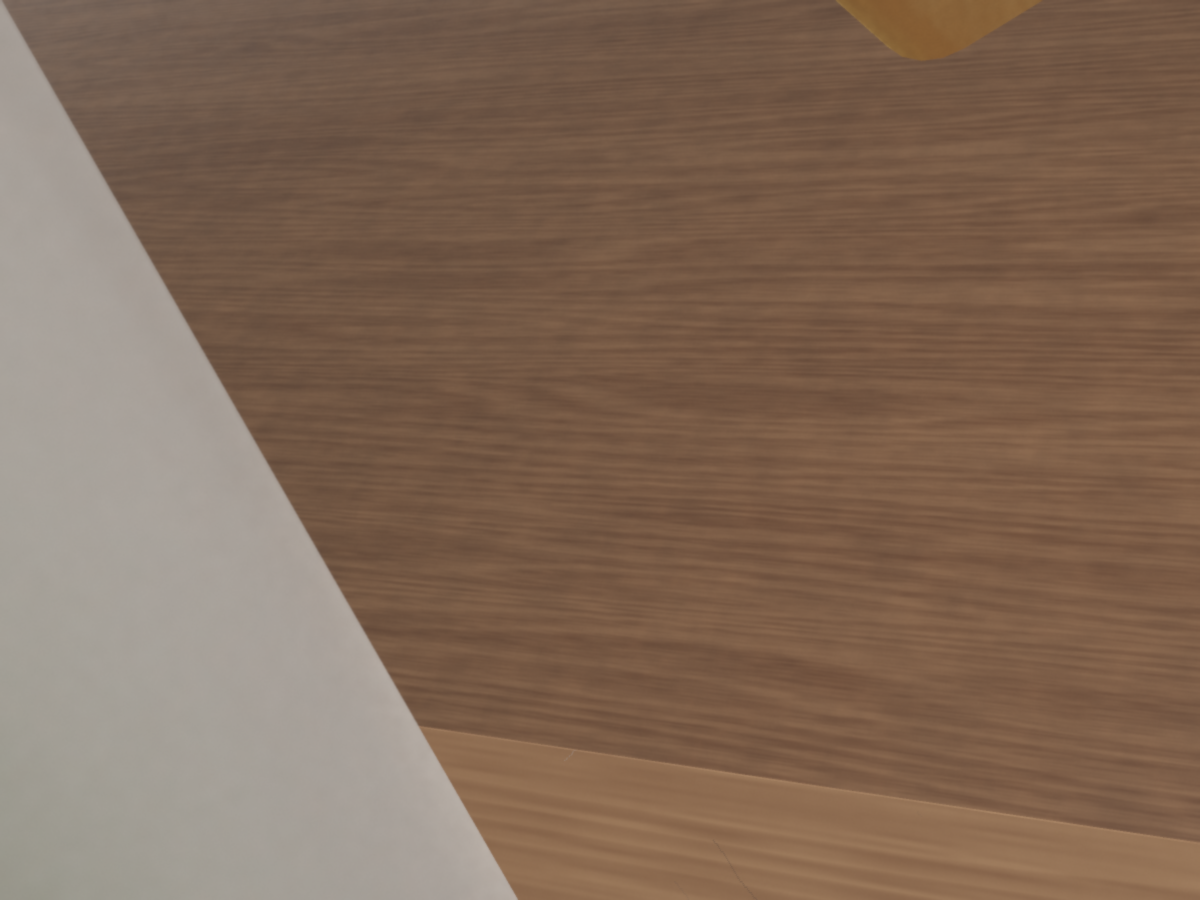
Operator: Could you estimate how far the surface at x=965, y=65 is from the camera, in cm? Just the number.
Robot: 248
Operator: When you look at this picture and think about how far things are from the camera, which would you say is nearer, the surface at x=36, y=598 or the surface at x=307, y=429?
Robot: surface at x=36, y=598
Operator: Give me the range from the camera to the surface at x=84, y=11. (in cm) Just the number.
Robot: 371
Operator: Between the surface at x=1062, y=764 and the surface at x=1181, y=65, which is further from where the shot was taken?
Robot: surface at x=1181, y=65
